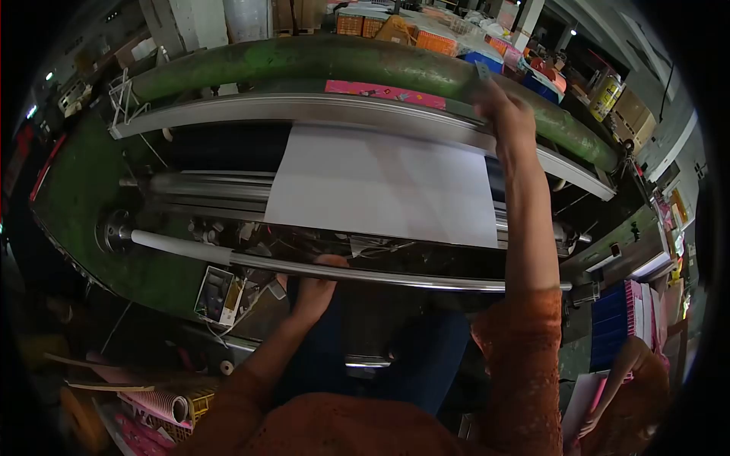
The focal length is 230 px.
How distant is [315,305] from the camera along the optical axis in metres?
0.358

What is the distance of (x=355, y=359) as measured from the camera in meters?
0.913

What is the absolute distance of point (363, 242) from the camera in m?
1.063

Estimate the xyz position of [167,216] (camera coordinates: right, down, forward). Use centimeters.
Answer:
(-56.9, -4.8, 52.5)

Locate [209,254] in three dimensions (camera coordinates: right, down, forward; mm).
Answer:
(-259, 39, 347)

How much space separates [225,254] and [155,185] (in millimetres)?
351

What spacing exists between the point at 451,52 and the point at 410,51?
3.567 meters

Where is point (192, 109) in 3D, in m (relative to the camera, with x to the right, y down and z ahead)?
(-0.288, -0.213, 0.287)

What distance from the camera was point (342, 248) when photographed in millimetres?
1034

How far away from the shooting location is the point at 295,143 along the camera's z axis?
471 millimetres

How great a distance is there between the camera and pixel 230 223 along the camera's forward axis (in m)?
1.031

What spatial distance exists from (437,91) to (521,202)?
0.200 m

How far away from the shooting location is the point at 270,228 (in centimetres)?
104.8

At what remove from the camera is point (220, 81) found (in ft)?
0.918

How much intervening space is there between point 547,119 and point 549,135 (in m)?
0.036

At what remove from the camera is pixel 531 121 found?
19.4 cm

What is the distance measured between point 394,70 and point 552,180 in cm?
56.7
